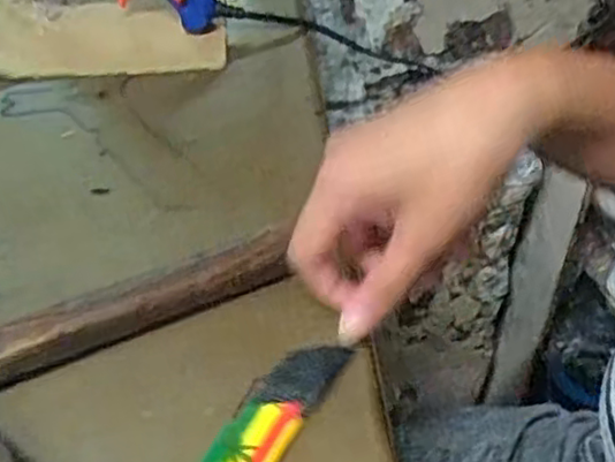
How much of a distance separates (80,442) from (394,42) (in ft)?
1.217

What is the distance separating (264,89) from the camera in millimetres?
490

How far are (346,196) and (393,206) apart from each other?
20 millimetres

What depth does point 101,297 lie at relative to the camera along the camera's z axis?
0.348m

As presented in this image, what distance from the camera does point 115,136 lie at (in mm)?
456

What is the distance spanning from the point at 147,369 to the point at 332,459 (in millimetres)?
95

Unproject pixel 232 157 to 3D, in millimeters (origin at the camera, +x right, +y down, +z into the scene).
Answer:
(-43, -40, 447)

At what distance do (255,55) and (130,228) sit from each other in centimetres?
16.1

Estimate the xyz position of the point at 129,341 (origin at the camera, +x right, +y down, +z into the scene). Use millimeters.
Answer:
(-82, 51, 351)

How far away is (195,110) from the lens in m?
0.479

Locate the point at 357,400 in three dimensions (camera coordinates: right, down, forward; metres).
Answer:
(0.021, 0.073, 0.325)

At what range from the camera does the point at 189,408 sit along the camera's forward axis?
12.94 inches

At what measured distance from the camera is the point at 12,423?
0.319m

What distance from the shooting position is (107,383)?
13.29 inches

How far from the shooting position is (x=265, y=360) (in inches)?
13.66

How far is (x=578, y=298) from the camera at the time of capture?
0.785 metres
